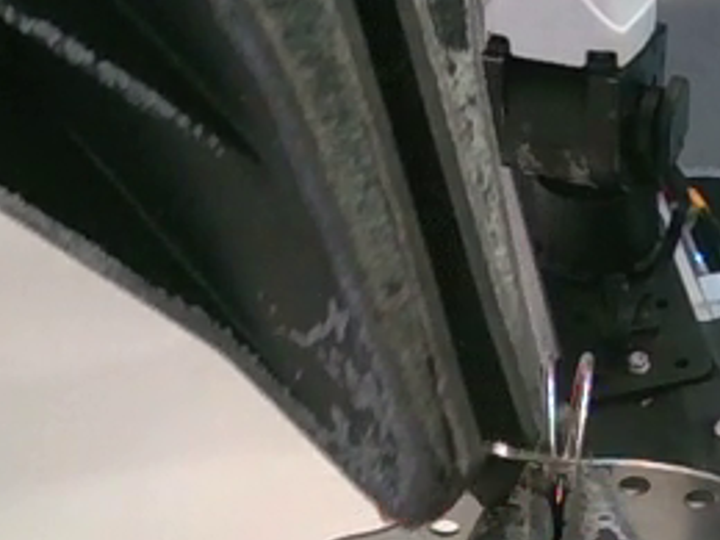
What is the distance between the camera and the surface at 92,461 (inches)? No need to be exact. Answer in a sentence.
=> The distance between the lens and the surface at 92,461 is 24 inches.
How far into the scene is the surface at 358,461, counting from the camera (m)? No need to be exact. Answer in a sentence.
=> Along the camera's viewing axis, the surface at 358,461 is 0.12 metres out.
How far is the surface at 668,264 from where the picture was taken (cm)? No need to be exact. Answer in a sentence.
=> Looking through the camera, the surface at 668,264 is about 59 centimetres away.
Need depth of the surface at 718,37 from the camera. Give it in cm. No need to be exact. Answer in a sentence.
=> The range from the camera to the surface at 718,37 is 75 centimetres.
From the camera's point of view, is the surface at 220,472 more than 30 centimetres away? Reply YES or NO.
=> YES
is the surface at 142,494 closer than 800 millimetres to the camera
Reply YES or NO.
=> YES
